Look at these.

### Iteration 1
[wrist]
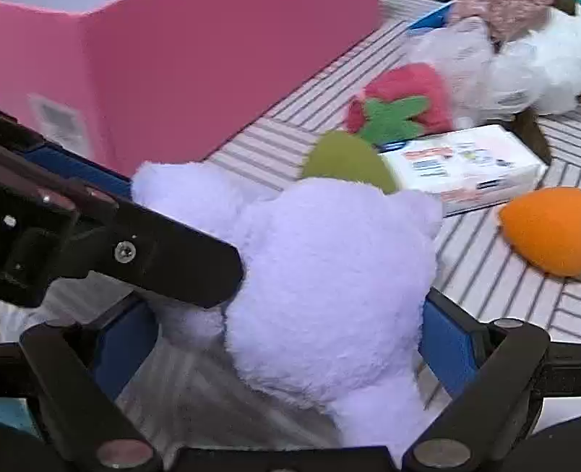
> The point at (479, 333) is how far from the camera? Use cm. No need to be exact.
11 centimetres
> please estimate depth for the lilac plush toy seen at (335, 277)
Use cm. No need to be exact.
13 centimetres
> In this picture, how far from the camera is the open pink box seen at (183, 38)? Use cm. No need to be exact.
25 centimetres

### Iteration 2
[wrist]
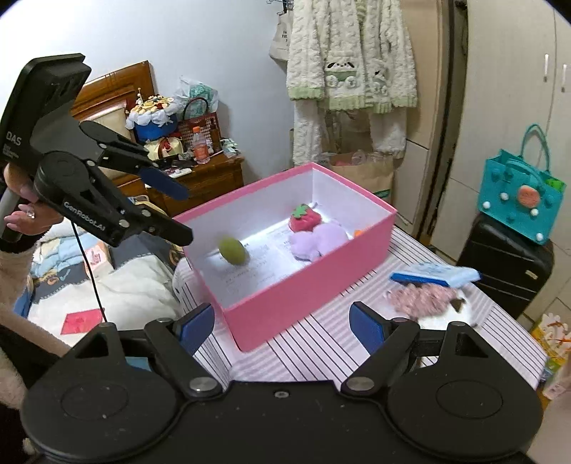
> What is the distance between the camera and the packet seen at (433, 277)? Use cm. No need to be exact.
32 centimetres
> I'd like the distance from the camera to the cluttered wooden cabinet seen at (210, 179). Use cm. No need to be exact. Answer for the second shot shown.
114 centimetres
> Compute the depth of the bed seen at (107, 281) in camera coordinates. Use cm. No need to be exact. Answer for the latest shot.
75 centimetres

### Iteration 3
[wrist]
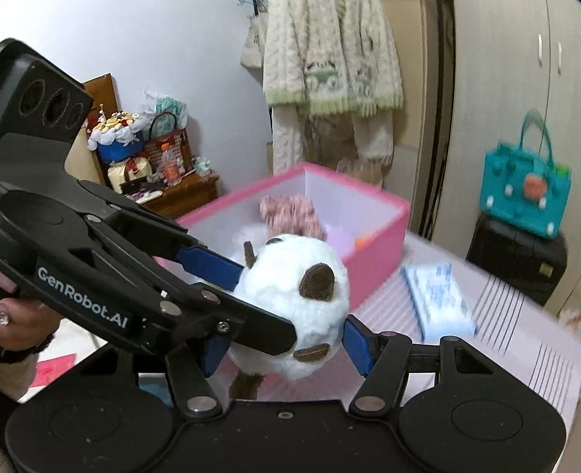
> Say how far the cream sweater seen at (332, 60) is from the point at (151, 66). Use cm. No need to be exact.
83 centimetres

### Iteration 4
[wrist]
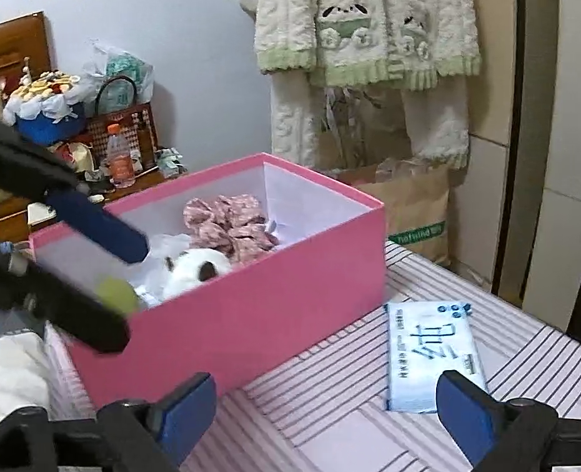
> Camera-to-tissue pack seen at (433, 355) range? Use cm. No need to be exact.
36 centimetres
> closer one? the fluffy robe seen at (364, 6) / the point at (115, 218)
the point at (115, 218)
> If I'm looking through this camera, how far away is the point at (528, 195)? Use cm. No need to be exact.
127 centimetres

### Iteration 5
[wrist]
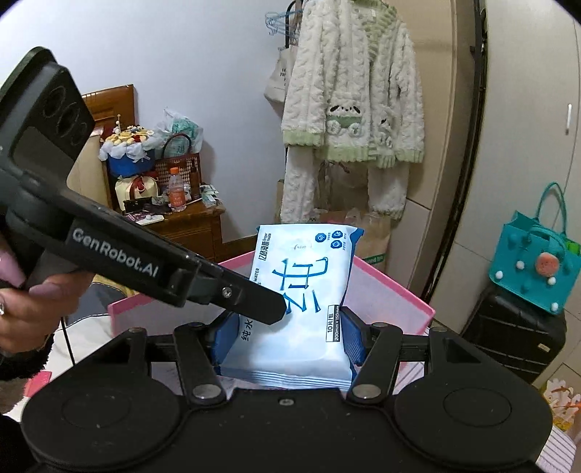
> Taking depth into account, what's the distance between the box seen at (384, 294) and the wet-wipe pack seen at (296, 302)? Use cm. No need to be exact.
19 centimetres
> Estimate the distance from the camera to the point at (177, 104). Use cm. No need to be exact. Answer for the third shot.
112 centimetres
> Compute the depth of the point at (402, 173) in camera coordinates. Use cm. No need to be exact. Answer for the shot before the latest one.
122 centimetres
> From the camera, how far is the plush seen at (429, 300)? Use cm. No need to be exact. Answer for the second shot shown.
27 centimetres
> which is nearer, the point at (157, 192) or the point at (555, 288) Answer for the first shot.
the point at (157, 192)
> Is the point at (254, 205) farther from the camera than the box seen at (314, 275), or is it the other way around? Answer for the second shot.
the point at (254, 205)
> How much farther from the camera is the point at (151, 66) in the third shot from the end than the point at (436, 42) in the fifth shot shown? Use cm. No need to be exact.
34 centimetres
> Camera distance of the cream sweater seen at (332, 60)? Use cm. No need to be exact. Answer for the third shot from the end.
84 centimetres
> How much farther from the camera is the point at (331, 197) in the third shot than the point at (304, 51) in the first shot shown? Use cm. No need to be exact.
11 centimetres
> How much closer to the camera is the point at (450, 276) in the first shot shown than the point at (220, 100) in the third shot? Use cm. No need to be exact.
110 centimetres
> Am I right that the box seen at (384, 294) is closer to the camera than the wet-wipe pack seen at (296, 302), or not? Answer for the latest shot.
no
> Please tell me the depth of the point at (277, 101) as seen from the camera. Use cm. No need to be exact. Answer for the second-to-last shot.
108 centimetres
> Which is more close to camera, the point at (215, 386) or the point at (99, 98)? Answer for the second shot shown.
the point at (215, 386)
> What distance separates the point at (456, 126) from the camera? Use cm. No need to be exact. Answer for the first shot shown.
28 centimetres
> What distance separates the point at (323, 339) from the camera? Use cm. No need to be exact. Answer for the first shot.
12 centimetres
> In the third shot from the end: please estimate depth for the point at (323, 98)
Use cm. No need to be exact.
90 centimetres
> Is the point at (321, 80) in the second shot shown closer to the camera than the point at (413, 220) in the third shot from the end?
yes
